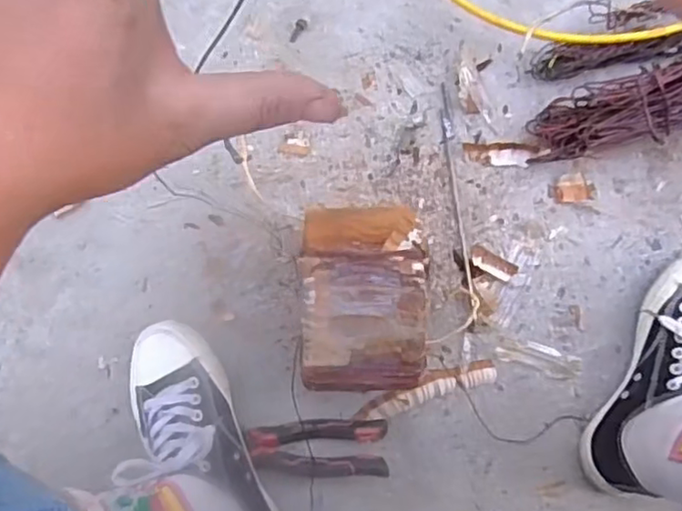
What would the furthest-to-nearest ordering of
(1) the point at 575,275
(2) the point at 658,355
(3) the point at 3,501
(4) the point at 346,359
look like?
(1) the point at 575,275 → (2) the point at 658,355 → (4) the point at 346,359 → (3) the point at 3,501

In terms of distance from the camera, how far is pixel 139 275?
2.141ft

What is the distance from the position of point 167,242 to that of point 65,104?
0.493 metres

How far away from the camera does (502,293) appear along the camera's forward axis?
66.3 cm

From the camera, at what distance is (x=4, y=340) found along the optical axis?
62.7 centimetres

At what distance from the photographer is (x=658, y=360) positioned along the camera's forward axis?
0.601 m

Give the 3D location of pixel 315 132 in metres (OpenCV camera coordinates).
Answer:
(-0.028, -0.132, 0.680)

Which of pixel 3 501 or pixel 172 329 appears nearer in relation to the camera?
pixel 3 501

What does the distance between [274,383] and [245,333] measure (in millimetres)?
59

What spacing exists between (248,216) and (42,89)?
0.493 metres

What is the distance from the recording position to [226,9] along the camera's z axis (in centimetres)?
69.0

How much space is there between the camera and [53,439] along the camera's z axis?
0.621 meters

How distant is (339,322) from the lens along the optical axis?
0.498 m

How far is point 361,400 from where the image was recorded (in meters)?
0.653

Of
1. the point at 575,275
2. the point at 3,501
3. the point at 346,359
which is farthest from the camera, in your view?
the point at 575,275

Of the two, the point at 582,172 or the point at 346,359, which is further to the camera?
the point at 582,172

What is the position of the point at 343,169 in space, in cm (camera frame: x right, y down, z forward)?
(0.3, -9.2, 67.9)

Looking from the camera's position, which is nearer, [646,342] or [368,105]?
[646,342]

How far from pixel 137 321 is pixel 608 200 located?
511 millimetres

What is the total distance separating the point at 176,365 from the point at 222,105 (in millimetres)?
439

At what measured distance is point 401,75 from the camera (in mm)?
694

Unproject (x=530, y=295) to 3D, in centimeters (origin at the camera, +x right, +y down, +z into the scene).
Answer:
(19.3, 4.2, 66.5)

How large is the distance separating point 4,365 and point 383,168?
17.38 inches
